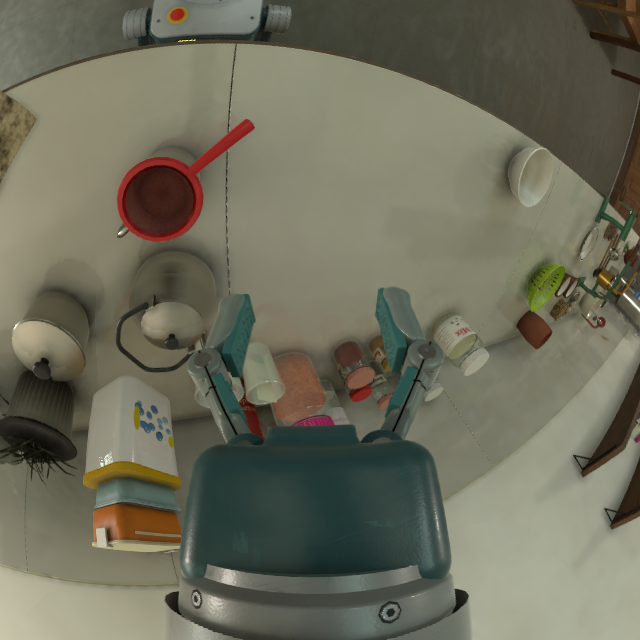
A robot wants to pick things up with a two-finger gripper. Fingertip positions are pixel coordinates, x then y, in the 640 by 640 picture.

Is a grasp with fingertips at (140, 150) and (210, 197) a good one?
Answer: Yes

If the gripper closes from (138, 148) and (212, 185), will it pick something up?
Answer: Yes

